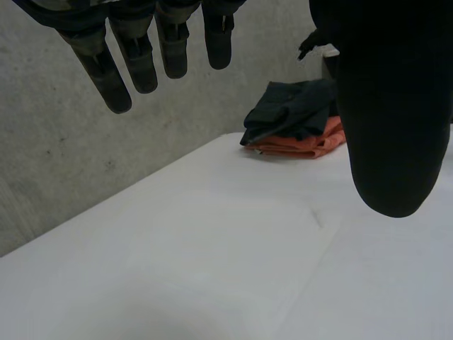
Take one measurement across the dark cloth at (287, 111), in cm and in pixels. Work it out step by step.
Real size ≈ 18.4 cm
Edge pixels: (248, 114), (330, 109)
Apparent size = sqrt((330 - 248)^2 + (114 - 109)^2) = 82 px
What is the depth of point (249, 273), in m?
0.327
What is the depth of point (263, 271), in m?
0.326
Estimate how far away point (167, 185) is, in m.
0.658
